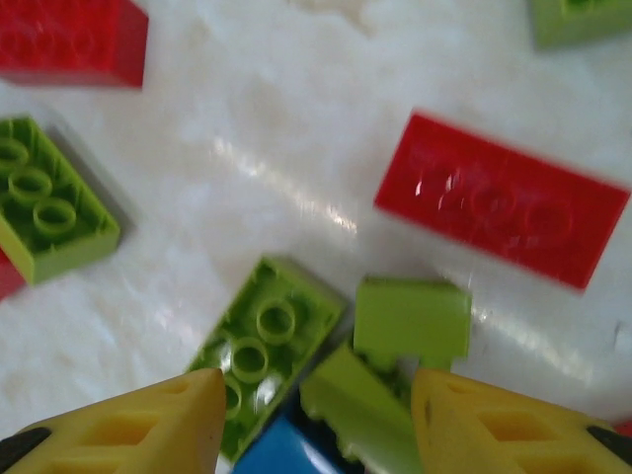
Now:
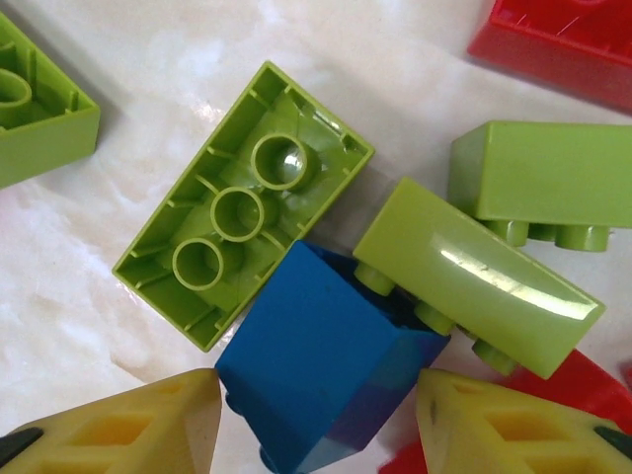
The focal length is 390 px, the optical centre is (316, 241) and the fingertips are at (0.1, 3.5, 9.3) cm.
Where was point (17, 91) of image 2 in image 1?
[66, 215]
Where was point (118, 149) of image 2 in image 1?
[131, 252]
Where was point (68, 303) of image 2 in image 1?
[81, 361]
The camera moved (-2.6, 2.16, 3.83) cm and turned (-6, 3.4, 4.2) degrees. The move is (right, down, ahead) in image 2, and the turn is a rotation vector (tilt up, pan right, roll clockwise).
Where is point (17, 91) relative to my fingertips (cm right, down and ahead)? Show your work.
Same point in image 1: (66, 215)
Lens distortion: small
Corrected for the turn = (66, 215) rotated by (6, -3.4, -4.2) degrees = (26, 192)
Disparity in y = 192 - 91 = 101 px
Pixels from centre = 192 - 241 = -49 px
Depth = (focal length * move down - pixels from centre * move ahead) / disparity = (390 * 2.16 - (-49) * 3.83) / 101 = (842.4 - (-187.67)) / 101 = 1030.07 / 101 = 10.2 cm
Right of the camera = (x - centre x) * depth / focal length = (17 - 316) * 10.2 / 390 = -7.8 cm
Down from the camera = (y - centre y) * depth / focal length = (91 - 241) * 10.2 / 390 = -3.9 cm
Offset = (right, down, depth) - fingertips = (-7.8, -3.9, 10.2) - (0.1, 3.5, 9.3) = (-7.9, -7.4, 0.9) cm
Between the fingers? no
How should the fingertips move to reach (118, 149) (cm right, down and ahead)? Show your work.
Same point in image 1: (131, 252)
Lens distortion: small
Corrected for the turn = (131, 252) rotated by (6, -3.4, -4.2) degrees = (101, 226)
Disparity in y = 226 - 149 = 77 px
Pixels from centre = 226 - 241 = -15 px
Depth = (focal length * move down - pixels from centre * move ahead) / disparity = (390 * 2.16 - (-15) * 3.83) / 77 = (842.4 - (-57.45)) / 77 = 899.85 / 77 = 11.7 cm
Right of the camera = (x - centre x) * depth / focal length = (118 - 316) * 11.7 / 390 = -5.9 cm
Down from the camera = (y - centre y) * depth / focal length = (149 - 241) * 11.7 / 390 = -2.8 cm
Offset = (right, down, depth) - fingertips = (-5.9, -2.8, 11.7) - (0.1, 3.5, 9.3) = (-6.0, -6.3, 2.4) cm
Between the fingers? no
